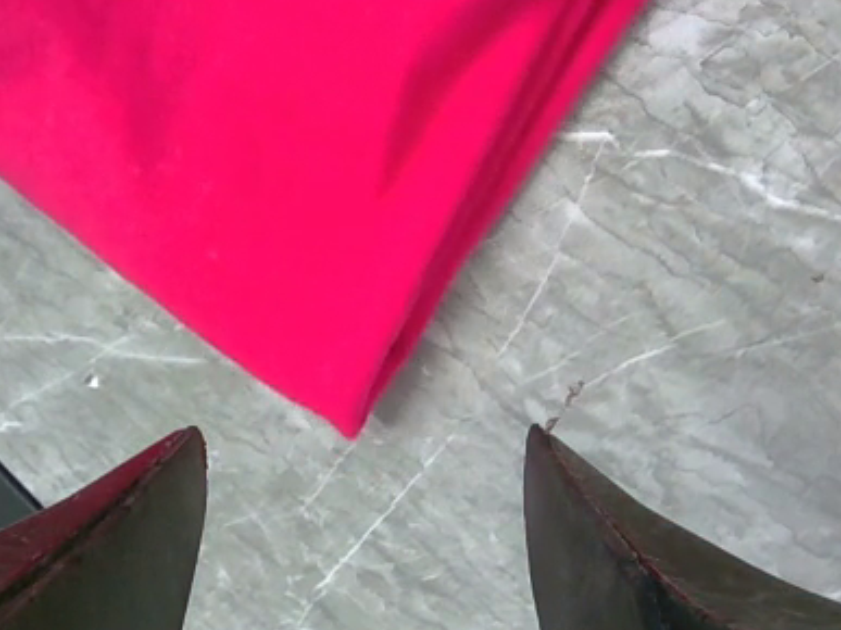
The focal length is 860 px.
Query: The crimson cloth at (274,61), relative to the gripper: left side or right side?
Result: Going by the photo, left.
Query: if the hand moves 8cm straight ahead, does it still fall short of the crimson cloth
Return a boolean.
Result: true
